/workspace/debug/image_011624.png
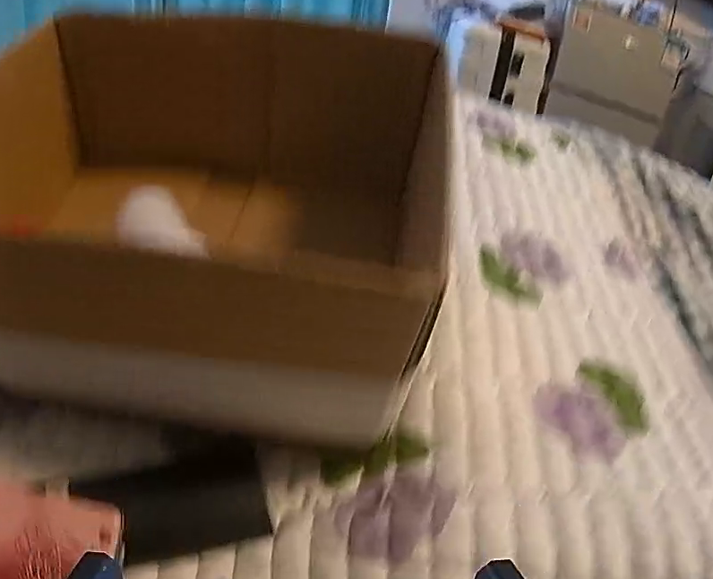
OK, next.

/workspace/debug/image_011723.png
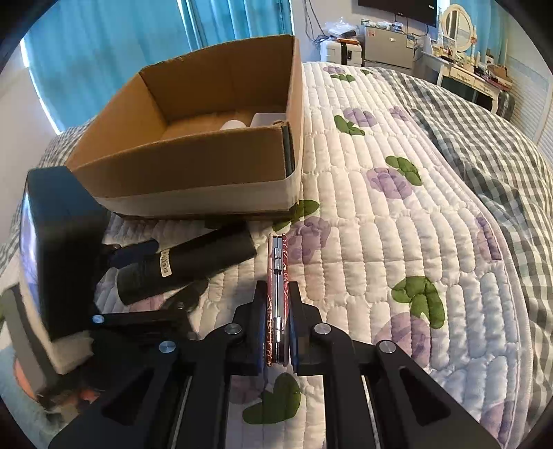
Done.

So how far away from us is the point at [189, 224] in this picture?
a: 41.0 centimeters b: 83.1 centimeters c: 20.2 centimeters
c
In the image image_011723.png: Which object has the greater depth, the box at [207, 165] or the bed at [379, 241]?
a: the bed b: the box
a
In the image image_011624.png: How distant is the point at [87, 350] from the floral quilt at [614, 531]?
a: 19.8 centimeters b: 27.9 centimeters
a
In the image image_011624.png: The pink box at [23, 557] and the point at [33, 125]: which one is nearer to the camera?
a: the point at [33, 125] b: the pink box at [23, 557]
b
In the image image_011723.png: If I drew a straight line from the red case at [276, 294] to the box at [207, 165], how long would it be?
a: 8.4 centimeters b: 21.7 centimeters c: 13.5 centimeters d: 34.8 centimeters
a
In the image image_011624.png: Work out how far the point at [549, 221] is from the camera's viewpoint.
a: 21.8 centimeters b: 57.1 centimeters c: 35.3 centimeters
c
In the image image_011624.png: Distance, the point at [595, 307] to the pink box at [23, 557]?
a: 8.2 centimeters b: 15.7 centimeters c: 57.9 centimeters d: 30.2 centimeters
d
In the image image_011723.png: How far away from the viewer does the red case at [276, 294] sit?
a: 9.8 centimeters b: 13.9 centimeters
a
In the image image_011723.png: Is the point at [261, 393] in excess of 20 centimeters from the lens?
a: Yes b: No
b
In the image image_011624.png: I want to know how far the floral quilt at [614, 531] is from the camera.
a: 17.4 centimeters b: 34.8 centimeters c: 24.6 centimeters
a
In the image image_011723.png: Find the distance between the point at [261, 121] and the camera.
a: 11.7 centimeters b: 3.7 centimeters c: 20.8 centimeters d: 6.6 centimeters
c
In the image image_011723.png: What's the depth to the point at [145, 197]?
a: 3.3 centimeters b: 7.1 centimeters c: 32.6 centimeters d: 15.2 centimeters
d
